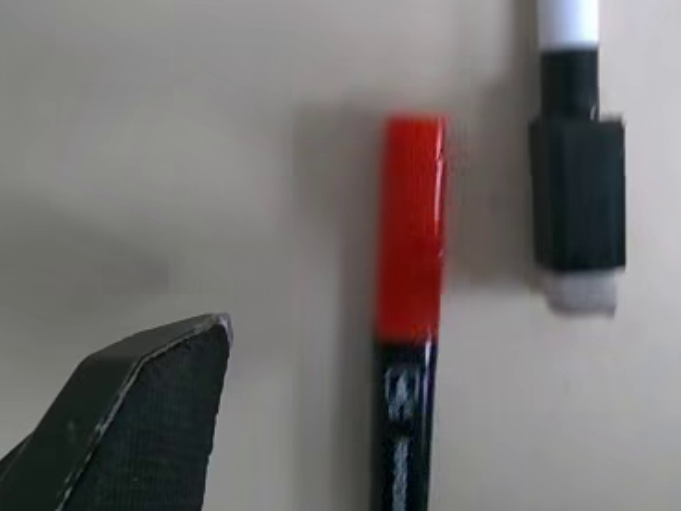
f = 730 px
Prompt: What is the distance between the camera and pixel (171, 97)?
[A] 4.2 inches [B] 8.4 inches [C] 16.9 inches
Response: [A] 4.2 inches

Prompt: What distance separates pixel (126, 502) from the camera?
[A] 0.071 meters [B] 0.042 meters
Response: [A] 0.071 meters

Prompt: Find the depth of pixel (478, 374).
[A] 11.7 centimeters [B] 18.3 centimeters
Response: [A] 11.7 centimeters

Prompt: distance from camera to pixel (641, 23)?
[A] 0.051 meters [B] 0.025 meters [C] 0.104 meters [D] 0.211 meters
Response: [C] 0.104 meters

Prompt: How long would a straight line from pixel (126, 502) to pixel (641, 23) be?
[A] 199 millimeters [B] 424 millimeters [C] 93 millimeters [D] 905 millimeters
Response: [C] 93 millimeters

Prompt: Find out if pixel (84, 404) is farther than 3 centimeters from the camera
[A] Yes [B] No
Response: [A] Yes

